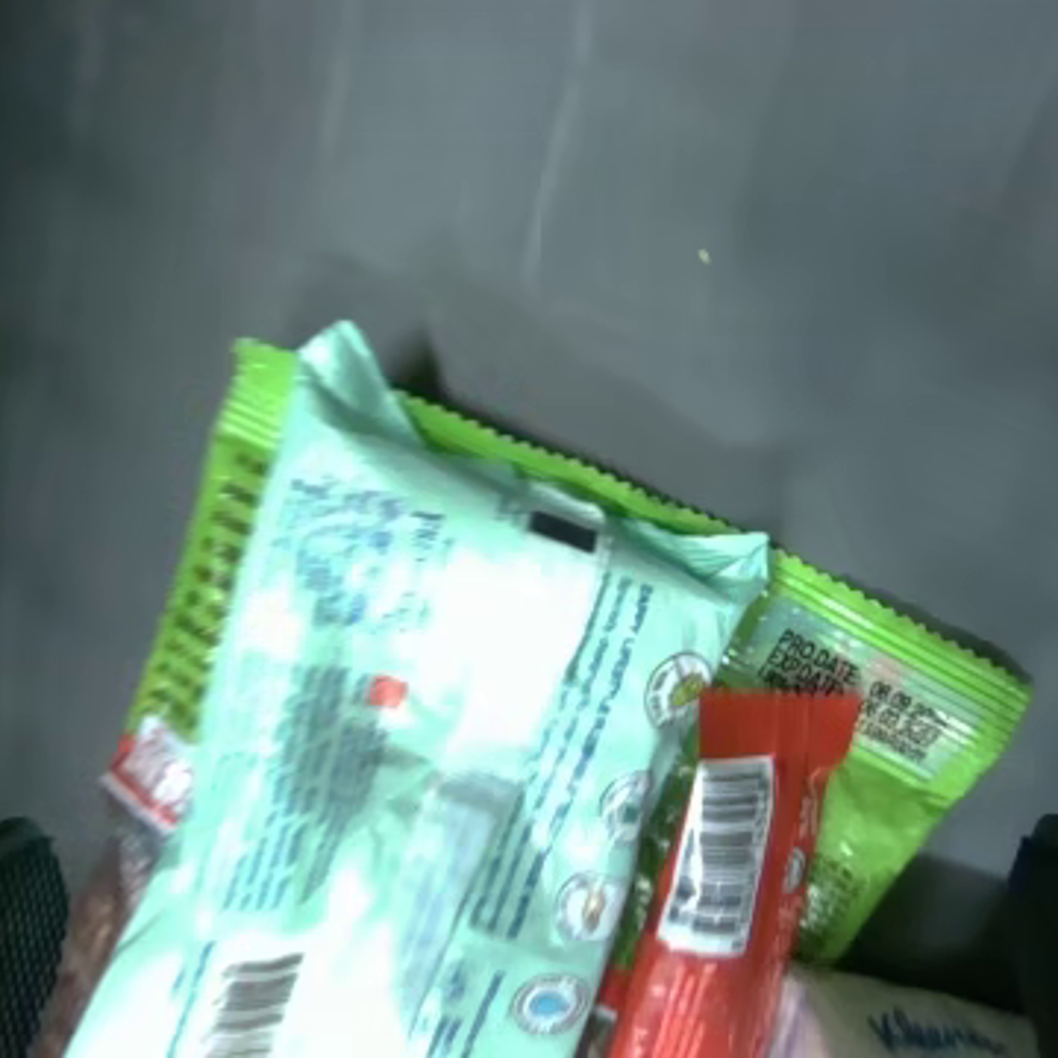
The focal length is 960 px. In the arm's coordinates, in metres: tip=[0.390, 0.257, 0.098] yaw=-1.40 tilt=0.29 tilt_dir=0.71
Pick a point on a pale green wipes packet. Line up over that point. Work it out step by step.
Pale green wipes packet: pixel (471, 645)
Spot straight below the gripper: (588, 689)
Gap right in the image ≈ -0.017 m
Gap up in the image ≈ 0.006 m
Image right, in the arm's axes = (cos(yaw), sin(yaw)) = (cos(-1.40), sin(-1.40)) = (0.170, -0.985)
Image up, in the arm's axes = (-sin(yaw), cos(yaw)) = (0.985, 0.170)
Move = gap right × image right + gap up × image up = -0.017 × (0.170, -0.985) + 0.006 × (0.985, 0.170) = (0.003, 0.018) m
New position = tip + move = (0.390, 0.257) + (0.003, 0.018) = (0.393, 0.275) m
Distance to move = √(0.003² + 0.018²) = 0.018 m
Lined up before moving (within 0.02 m)? 0.018 < 0.02, so yes
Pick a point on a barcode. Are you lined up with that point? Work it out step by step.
Barcode: pixel (727, 821)
Spot straight below the gripper: (588, 689)
Gap right in the image ≈ 0.022 m
Gap up in the image ≈ -0.023 m
Image right, in the arm's axes = (cos(yaw), sin(yaw)) = (cos(-1.40), sin(-1.40)) = (0.170, -0.985)
Image up, in the arm's axes = (-sin(yaw), cos(yaw)) = (0.985, 0.170)
Move = gap right × image right + gap up × image up = 0.022 × (0.170, -0.985) + (-0.023) × (0.985, 0.170) = (-0.019, -0.026) m
New position = tip + move = (0.390, 0.257) + (-0.019, -0.026) = (0.371, 0.231) m
Distance to move = √((-0.019)² + (-0.026)²) = 0.032 m
Lined up (within 0.02 m)? 0.032 ≥ 0.02, so no
